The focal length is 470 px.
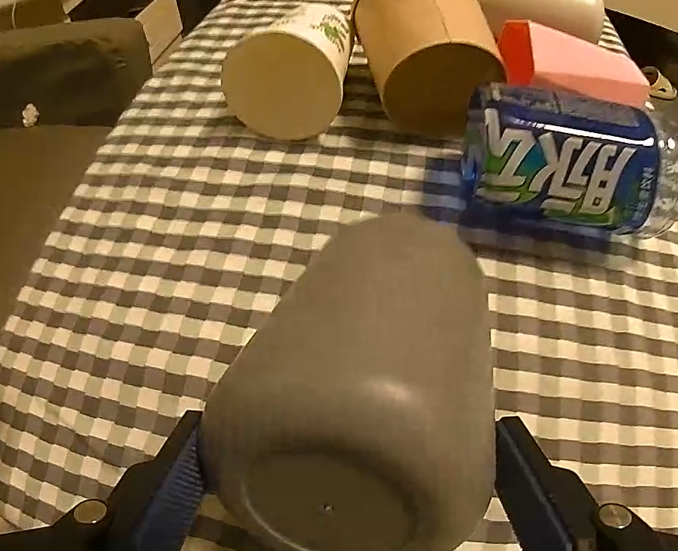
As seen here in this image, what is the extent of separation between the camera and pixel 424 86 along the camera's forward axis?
0.771 ft

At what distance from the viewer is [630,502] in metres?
0.152

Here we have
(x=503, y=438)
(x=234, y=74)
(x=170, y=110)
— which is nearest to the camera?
(x=503, y=438)

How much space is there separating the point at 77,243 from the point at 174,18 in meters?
1.213

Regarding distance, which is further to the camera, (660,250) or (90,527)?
(660,250)

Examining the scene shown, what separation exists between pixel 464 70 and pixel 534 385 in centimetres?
16.3

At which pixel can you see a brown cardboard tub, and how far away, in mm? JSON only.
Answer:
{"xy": [426, 47], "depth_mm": 212}

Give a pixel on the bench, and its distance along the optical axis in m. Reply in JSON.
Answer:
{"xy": [173, 214], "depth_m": 0.244}

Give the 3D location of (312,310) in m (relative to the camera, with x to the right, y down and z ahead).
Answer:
(-0.006, 0.008, 0.113)

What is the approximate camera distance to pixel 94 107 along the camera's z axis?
61.9cm

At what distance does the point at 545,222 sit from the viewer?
0.231 metres

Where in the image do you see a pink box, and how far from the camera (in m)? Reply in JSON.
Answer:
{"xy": [580, 66], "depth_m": 0.230}

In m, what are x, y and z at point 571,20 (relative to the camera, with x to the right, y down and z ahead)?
(0.171, -0.194, 0.281)

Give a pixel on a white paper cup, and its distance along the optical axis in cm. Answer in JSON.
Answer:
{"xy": [290, 80], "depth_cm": 24.0}

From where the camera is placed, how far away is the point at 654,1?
88.5 cm

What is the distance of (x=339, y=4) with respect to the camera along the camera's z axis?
0.373m

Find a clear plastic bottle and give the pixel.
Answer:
[573,167]

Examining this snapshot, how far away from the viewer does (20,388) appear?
0.190 metres

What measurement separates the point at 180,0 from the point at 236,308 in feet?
4.944

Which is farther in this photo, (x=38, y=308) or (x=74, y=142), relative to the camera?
(x=74, y=142)

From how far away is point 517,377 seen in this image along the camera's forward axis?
18.8 centimetres

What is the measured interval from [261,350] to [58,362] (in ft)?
0.509

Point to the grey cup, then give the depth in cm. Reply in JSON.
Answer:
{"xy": [354, 394], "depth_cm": 8.7}
